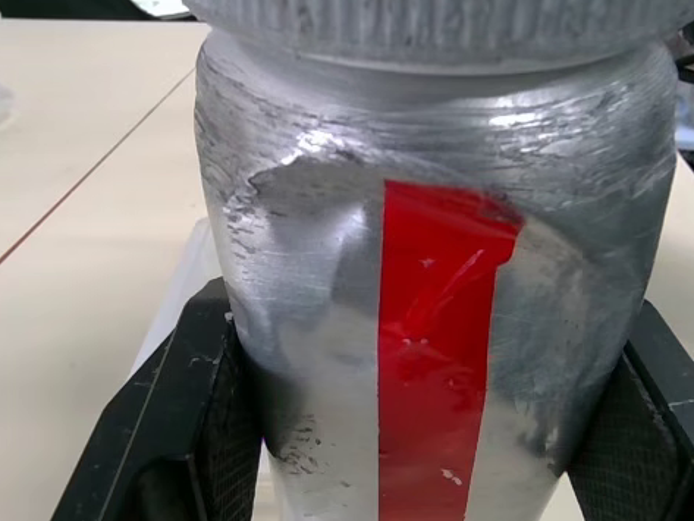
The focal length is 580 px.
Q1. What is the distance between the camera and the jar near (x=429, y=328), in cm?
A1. It's roughly 5.7 centimetres from the lens.

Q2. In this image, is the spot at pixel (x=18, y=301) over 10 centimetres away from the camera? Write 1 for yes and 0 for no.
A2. 1

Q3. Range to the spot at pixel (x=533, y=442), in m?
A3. Around 0.069 metres.

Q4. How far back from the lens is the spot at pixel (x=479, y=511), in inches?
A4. 3.0 inches, roughly.

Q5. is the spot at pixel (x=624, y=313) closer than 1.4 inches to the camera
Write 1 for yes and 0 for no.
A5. 0

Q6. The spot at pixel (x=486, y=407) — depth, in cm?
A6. Looks like 6.3 centimetres.

